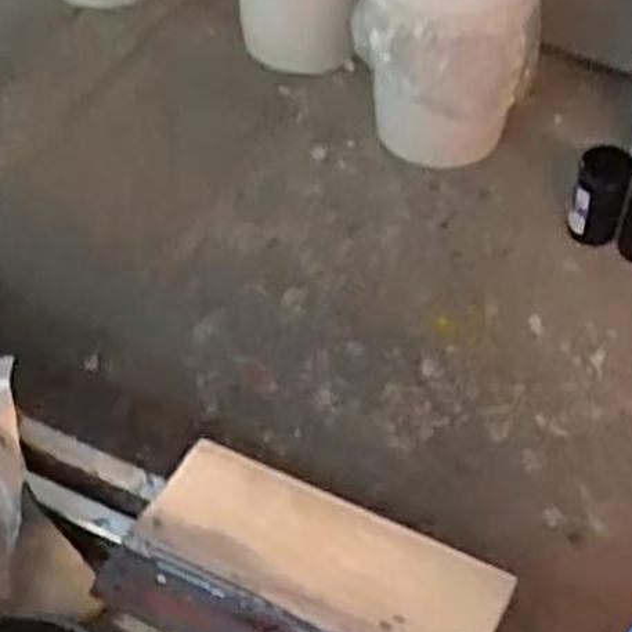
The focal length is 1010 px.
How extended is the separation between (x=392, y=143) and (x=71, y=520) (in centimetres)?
138.6

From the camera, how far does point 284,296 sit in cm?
176.5

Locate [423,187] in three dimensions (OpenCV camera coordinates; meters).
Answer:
(0.198, -0.228, 1.889)

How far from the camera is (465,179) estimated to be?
1.900 metres

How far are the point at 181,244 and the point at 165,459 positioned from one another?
1.686 ft

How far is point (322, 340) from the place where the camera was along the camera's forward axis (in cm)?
170.6

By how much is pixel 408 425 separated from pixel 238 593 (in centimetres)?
106.9

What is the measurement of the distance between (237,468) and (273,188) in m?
1.329

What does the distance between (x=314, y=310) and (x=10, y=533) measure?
46.87 inches

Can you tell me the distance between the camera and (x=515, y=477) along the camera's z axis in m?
1.528

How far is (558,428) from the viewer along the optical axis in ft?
5.255

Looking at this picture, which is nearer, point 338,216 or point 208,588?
point 208,588

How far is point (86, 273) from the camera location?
173.1 cm

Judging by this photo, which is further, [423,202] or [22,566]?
[423,202]

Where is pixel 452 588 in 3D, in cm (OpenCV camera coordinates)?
(7.7, 15.3, 55.4)

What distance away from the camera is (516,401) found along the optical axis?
5.367 ft

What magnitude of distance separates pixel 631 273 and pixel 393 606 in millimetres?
1378

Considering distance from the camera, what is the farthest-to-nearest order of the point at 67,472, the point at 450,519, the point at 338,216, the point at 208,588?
the point at 338,216, the point at 450,519, the point at 67,472, the point at 208,588

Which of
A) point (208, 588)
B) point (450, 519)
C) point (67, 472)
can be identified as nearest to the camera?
point (208, 588)

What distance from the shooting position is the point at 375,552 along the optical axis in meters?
0.566

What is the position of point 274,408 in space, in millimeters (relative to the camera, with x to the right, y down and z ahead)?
(-66, 151, 1627)

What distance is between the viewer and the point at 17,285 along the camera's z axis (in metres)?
1.747

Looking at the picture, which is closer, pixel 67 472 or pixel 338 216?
pixel 67 472
